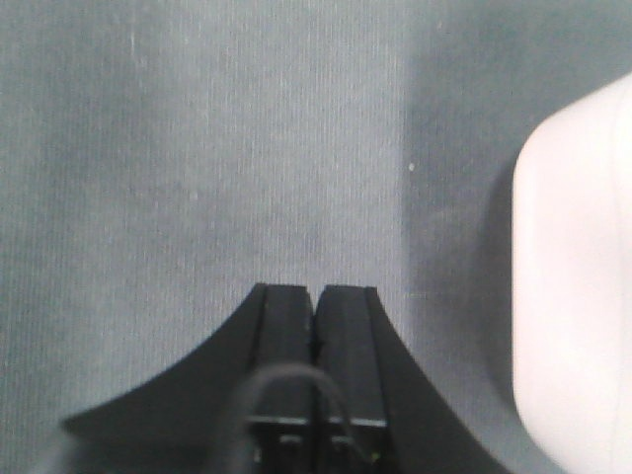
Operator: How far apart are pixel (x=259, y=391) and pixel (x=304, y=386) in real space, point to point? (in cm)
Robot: 0.7 cm.
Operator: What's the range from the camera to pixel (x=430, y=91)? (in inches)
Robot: 10.8 in.
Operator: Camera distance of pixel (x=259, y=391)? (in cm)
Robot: 7.1 cm.
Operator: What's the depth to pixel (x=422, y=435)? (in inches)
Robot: 2.6 in.
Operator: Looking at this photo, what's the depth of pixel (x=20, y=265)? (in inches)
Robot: 9.4 in.
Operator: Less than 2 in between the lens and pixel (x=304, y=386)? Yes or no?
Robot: No.
